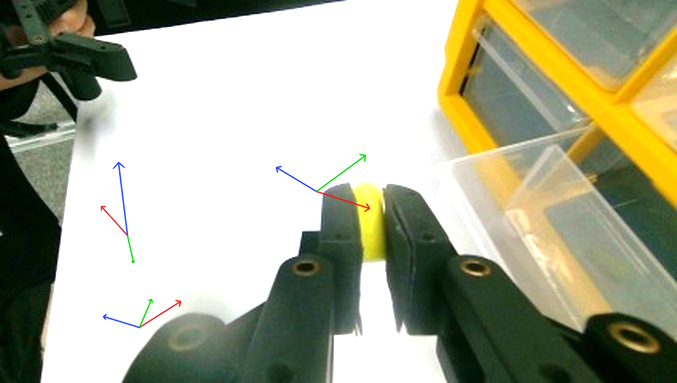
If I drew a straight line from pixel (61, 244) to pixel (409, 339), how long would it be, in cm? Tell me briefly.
I get 27 centimeters.
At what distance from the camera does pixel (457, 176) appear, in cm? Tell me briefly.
19 centimeters or so.
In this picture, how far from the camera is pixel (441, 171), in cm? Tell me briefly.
Depth: 18 centimeters.
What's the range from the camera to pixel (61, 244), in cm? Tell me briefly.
26 centimeters or so.
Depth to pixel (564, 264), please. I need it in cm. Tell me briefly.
The depth is 22 centimeters.
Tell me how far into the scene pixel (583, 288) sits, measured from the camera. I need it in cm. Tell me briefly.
Roughly 21 centimeters.
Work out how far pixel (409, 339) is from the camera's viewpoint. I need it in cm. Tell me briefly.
Close to 23 centimeters.
